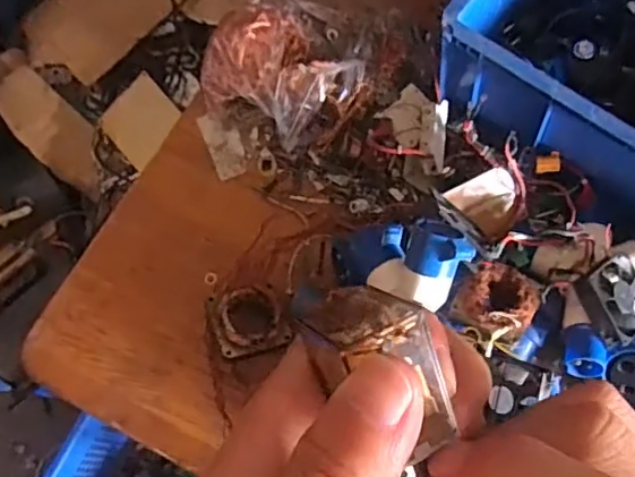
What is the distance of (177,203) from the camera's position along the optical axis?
2.965ft

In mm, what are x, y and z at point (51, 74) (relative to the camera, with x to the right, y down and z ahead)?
(-483, -300, 1346)

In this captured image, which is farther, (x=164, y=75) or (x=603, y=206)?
(x=164, y=75)

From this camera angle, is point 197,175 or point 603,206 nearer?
point 603,206

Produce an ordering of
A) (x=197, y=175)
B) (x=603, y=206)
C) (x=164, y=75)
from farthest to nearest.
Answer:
1. (x=164, y=75)
2. (x=197, y=175)
3. (x=603, y=206)

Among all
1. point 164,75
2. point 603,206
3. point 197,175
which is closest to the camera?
point 603,206

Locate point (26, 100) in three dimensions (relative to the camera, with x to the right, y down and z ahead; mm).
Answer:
(-513, -243, 1305)

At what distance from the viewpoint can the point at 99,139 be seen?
1294 mm

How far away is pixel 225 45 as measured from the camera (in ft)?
2.808

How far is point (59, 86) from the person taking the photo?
1354 mm

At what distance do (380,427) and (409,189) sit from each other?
0.723m

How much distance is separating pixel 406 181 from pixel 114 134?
666 mm

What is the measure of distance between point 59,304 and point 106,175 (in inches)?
18.09

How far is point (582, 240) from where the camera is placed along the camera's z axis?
27.02 inches

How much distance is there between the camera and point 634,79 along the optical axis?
805mm

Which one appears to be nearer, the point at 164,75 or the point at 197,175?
the point at 197,175

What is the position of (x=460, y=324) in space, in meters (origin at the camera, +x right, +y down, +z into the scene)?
(0.155, 0.093, 0.660)

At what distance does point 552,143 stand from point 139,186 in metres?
0.534

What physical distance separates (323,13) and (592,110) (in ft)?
1.436

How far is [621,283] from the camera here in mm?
639

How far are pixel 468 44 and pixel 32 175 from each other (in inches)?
36.14

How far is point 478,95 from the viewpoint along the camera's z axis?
0.748 meters

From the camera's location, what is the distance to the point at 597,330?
0.616 meters
